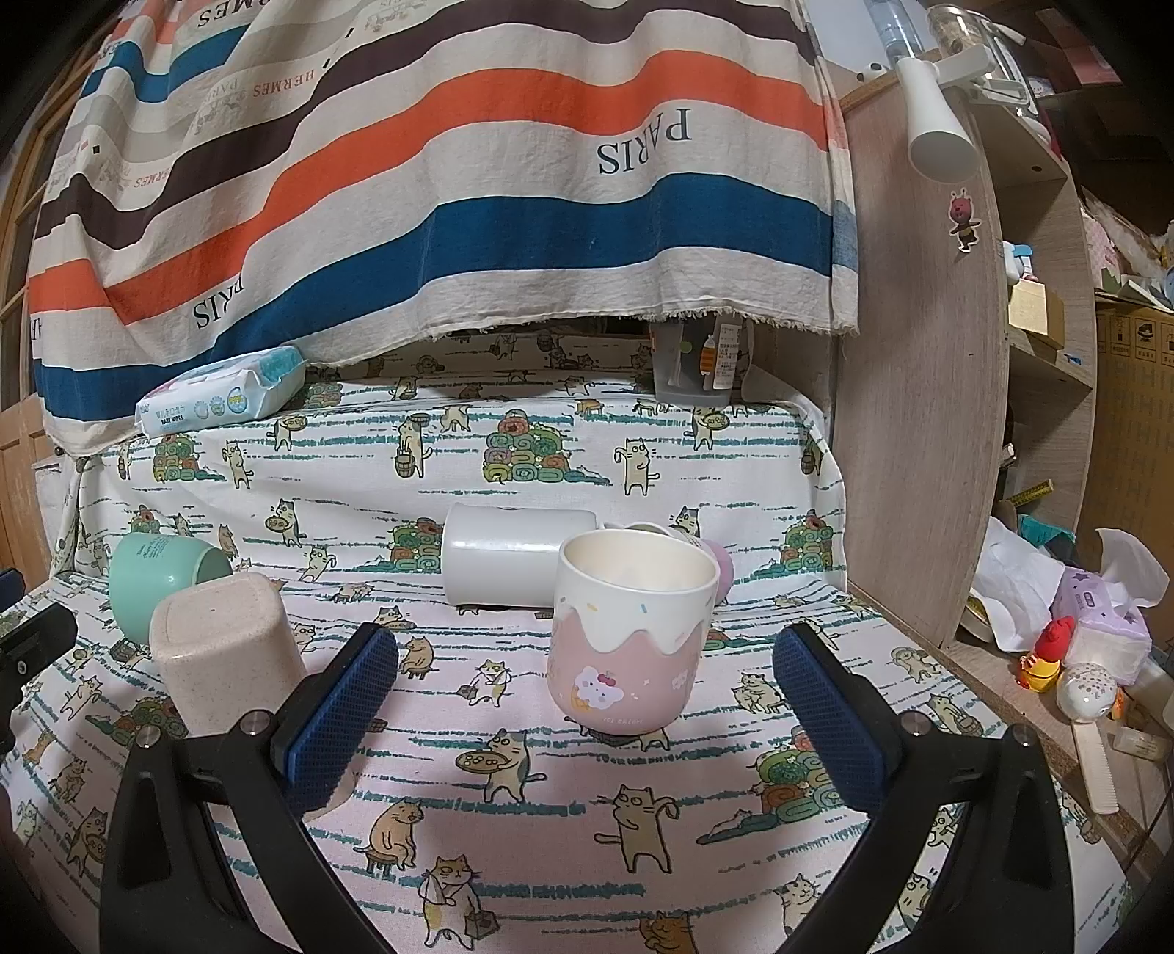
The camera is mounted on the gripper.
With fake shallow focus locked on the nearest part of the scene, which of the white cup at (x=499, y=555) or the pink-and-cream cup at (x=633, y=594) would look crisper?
The pink-and-cream cup
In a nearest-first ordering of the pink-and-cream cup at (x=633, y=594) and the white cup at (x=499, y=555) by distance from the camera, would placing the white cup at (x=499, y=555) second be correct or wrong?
Correct
